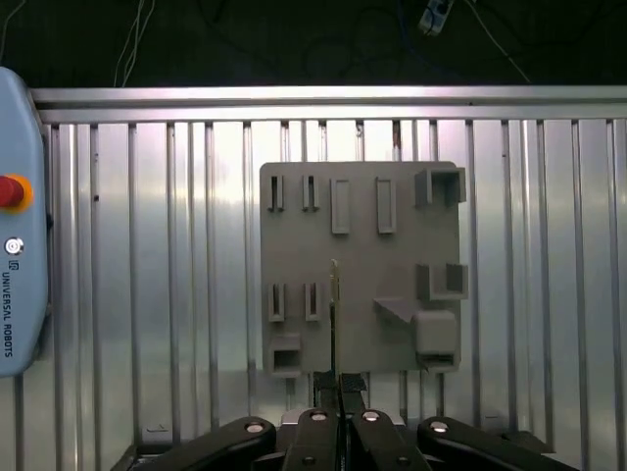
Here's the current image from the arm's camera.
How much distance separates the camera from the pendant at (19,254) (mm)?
364 mm

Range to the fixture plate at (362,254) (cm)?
40.2 cm

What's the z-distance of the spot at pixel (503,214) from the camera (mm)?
417 mm

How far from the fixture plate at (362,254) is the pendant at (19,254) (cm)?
33.3 cm

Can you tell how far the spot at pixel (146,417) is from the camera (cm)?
39.7 cm

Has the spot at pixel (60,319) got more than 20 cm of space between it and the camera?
yes

